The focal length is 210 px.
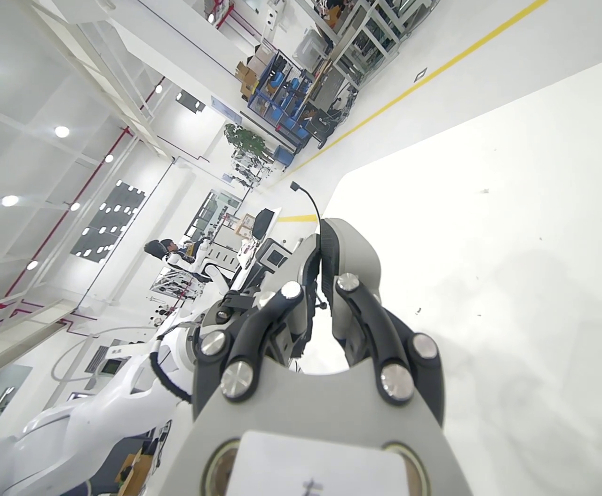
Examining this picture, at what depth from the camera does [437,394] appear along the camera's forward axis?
60 millimetres

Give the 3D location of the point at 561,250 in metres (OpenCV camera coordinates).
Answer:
(0.255, 0.020, 0.221)

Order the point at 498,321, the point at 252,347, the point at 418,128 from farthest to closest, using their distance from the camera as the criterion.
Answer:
the point at 418,128
the point at 498,321
the point at 252,347

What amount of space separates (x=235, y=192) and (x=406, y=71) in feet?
16.886

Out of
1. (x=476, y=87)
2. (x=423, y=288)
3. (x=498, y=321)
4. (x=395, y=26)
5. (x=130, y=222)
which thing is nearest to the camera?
(x=498, y=321)

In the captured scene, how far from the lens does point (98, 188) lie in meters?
5.185

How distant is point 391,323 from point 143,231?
7.143 m

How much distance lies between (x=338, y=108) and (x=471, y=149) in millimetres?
4034

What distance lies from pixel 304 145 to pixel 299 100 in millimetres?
926

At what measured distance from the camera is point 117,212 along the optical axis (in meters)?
5.344

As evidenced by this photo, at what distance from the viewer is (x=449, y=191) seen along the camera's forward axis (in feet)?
1.222

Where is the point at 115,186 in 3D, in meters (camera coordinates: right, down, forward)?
(-5.201, -1.159, 5.370)

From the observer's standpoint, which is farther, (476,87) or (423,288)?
(476,87)

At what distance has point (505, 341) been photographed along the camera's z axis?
0.732ft

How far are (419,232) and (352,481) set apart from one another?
387 mm

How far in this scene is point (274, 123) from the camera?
4.460 metres

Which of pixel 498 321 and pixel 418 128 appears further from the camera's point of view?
pixel 418 128

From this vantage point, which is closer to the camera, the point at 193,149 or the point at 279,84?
the point at 279,84

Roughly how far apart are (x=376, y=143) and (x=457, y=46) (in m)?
1.004

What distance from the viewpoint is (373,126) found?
8.226ft

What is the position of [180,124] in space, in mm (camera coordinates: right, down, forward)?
(-3828, -2968, 5791)

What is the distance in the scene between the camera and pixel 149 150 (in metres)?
5.784

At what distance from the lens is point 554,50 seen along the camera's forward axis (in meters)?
1.104
